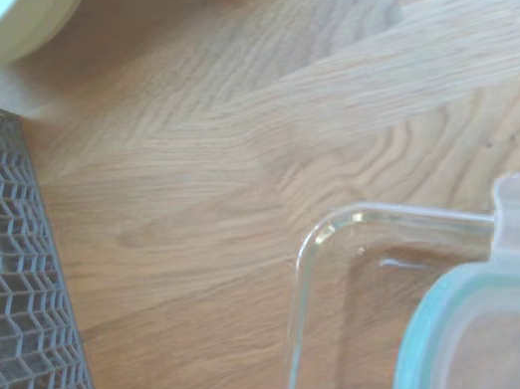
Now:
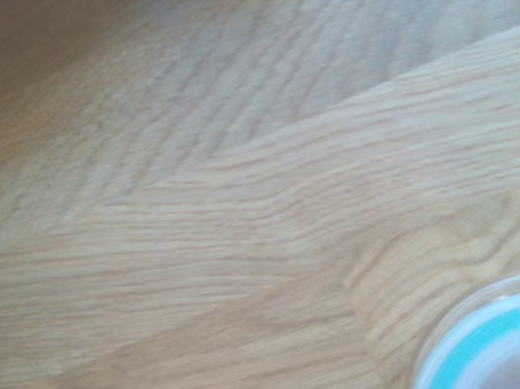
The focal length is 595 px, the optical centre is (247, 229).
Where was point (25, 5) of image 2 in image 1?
[112, 24]
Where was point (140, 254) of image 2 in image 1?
[164, 167]
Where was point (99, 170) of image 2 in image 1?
[145, 119]
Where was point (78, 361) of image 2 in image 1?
[128, 228]
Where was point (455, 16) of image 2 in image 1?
[349, 26]
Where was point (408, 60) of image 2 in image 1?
[320, 53]
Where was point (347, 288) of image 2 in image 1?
[277, 190]
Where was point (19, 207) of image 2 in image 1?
[103, 139]
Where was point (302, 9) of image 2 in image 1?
[261, 24]
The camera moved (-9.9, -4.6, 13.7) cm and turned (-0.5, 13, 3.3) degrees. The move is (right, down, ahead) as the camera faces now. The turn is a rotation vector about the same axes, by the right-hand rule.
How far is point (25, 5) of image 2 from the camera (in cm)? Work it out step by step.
In image 1: (112, 24)
Lens distortion: small
Corrected for the turn = (112, 24) rotated by (0.5, -13, -3.3) degrees = (-54, 13)
Shift in x = -54 - 25 = -79 px
Pixels from centre = -54 - 247 = -301 px
Depth = (focal length * move right - pixels from centre * move ahead) / shift = (595 * (-9.9) - (-301) * 13.7) / (-79) = (-5890.5 - (-4123.7)) / (-79) = -1766.8 / (-79) = 22.4 cm
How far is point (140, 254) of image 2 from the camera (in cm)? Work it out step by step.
In image 1: (164, 167)
Lens distortion: small
Corrected for the turn = (164, 167) rotated by (0.5, -13, -3.3) degrees = (15, 167)
Shift in x = 15 - 140 = -125 px
Pixels from centre = 15 - 247 = -232 px
Depth = (focal length * move right - pixels from centre * move ahead) / shift = (595 * (-9.9) - (-232) * 13.7) / (-125) = (-5890.5 - (-3178.4)) / (-125) = -2712.1 / (-125) = 21.7 cm
